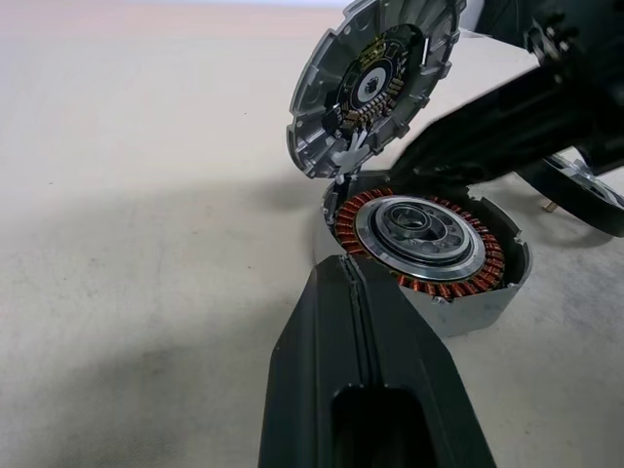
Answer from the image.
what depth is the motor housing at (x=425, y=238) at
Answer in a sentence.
Its depth is about 17 cm.

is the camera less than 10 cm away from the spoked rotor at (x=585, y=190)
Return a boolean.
false

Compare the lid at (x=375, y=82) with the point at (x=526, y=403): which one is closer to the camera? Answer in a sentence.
That's the point at (x=526, y=403).

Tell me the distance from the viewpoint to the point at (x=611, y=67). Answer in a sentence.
It's roughly 11 cm from the lens.

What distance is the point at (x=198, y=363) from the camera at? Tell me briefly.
Close to 13 cm.

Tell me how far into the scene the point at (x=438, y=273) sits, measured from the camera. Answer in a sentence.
I'd say 15 cm.

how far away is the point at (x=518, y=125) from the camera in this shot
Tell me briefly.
Roughly 13 cm from the viewpoint.

